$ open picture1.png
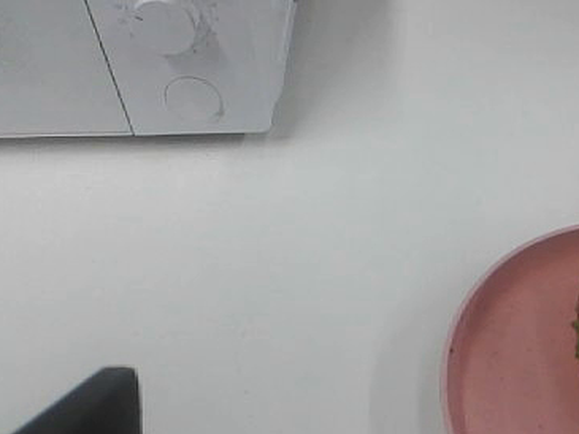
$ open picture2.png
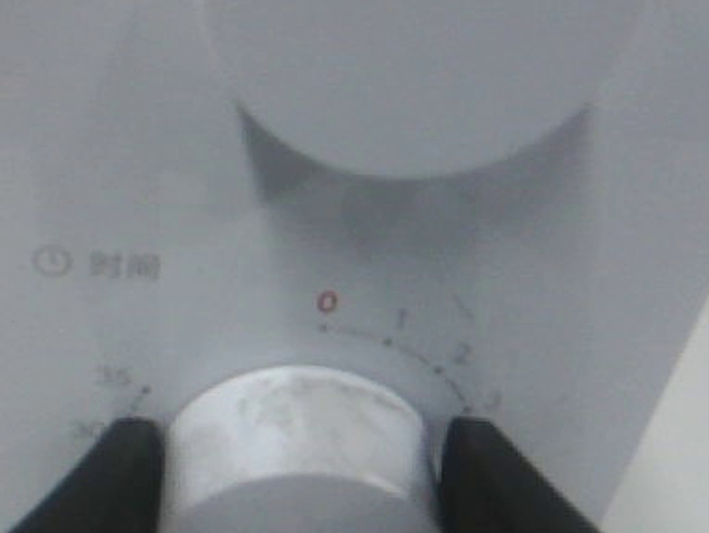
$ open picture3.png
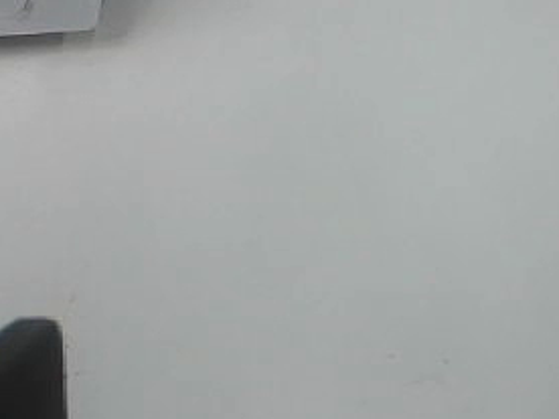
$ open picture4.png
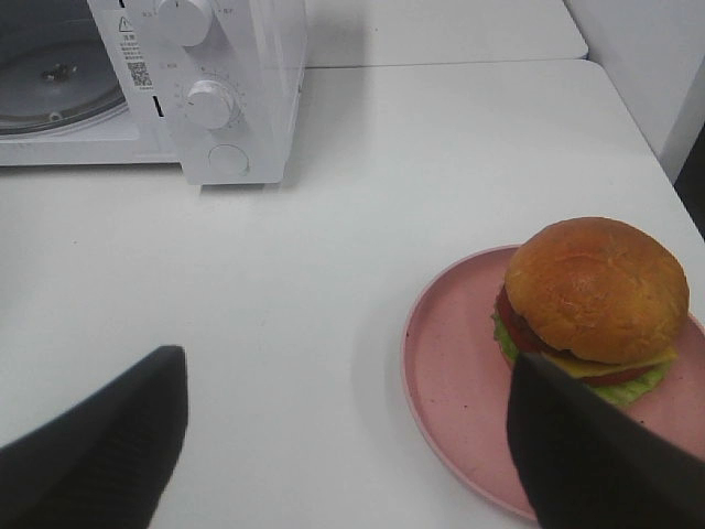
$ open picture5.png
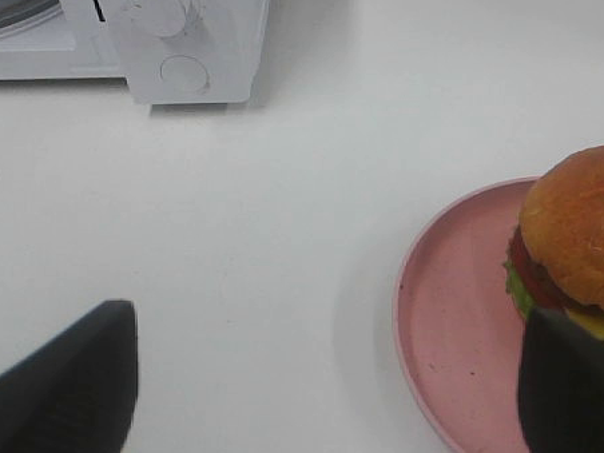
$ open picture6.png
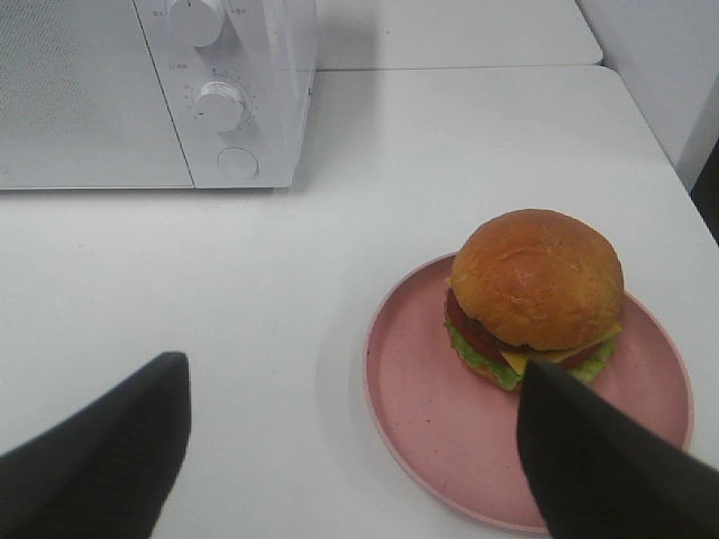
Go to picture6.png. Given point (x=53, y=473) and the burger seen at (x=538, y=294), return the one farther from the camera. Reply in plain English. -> That's the burger seen at (x=538, y=294).
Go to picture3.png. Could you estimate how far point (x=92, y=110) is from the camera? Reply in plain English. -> The depth is 19.5 inches.
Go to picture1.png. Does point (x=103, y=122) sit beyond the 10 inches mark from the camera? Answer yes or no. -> Yes
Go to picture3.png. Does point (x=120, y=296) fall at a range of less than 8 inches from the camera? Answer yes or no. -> No
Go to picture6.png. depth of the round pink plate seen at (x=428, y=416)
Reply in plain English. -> 14.6 inches from the camera.
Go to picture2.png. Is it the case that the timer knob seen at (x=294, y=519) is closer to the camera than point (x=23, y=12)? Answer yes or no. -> No
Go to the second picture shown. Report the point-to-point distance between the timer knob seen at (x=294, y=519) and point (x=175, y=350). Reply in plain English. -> 0.9 inches
